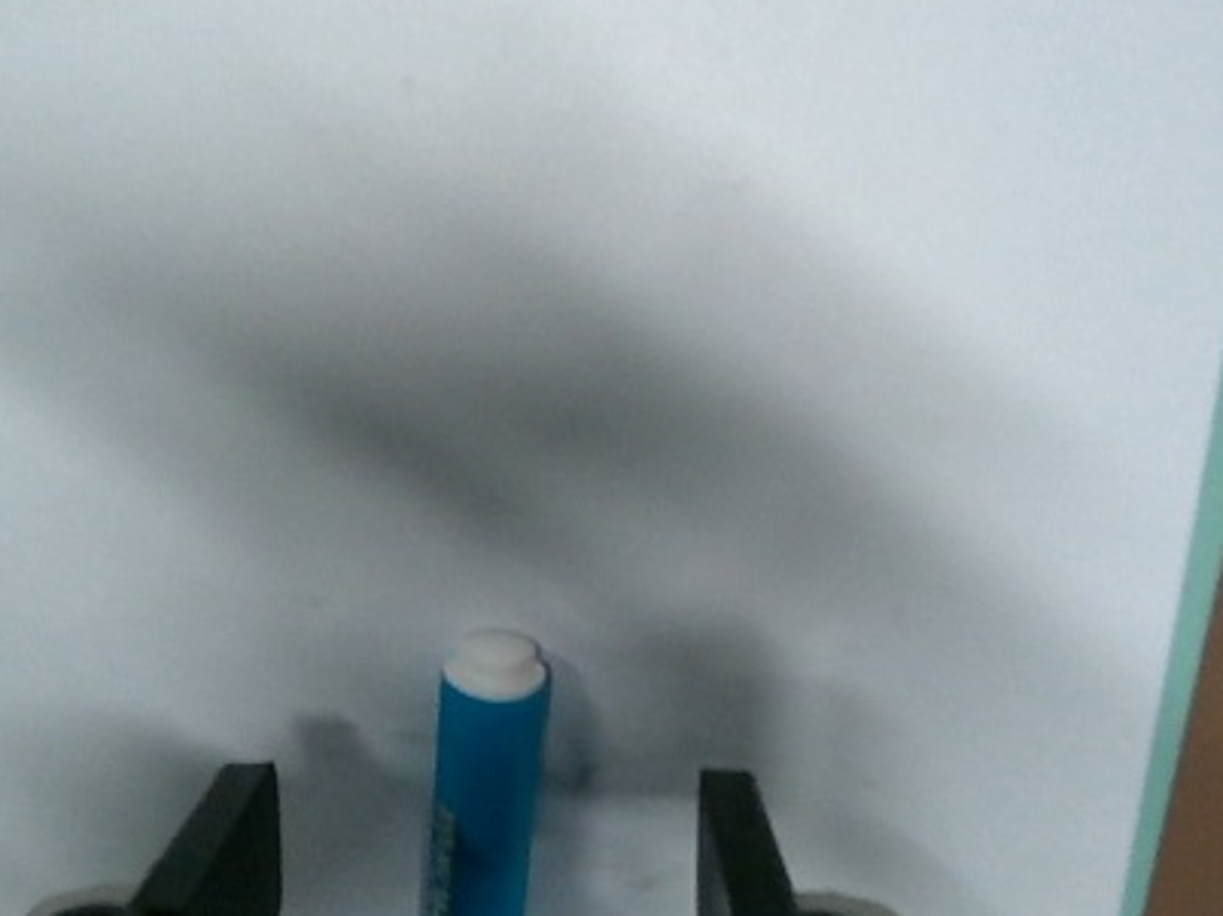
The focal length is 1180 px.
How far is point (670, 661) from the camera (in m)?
0.18
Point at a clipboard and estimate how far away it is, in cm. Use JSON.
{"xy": [506, 123], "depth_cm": 16.9}
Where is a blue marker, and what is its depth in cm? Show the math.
Pixel: (476, 887)
Endpoints: (424, 877), (527, 888)
Span in the image = √((527 − 424)² + (888 − 877)²) = 104 px
Real span ≈ 1.6 cm
Depth = focal length × real span ÷ span in the image = 1180 × 1.6 ÷ 104 = 18.2 cm
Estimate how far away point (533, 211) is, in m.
0.17
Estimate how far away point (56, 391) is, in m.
0.18
